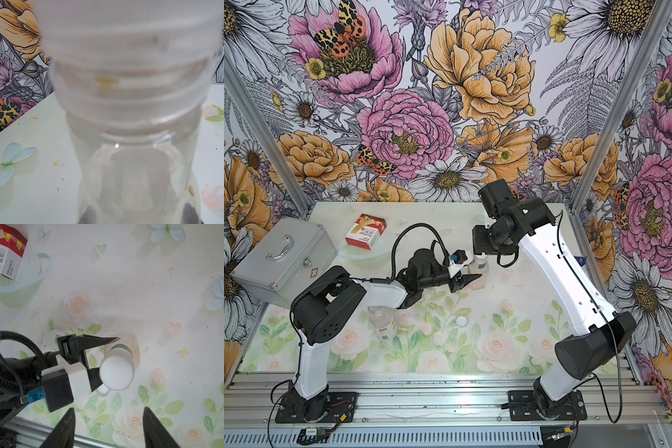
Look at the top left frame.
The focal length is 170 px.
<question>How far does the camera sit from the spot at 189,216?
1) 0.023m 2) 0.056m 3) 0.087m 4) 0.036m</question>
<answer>3</answer>
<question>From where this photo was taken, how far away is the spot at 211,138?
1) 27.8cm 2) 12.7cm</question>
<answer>1</answer>
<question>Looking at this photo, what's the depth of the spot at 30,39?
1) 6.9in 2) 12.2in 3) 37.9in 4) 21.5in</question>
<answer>4</answer>
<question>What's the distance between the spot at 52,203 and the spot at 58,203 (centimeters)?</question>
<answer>0.9cm</answer>
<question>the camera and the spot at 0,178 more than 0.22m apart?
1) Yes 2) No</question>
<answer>1</answer>
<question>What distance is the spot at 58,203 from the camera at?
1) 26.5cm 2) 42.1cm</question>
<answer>1</answer>
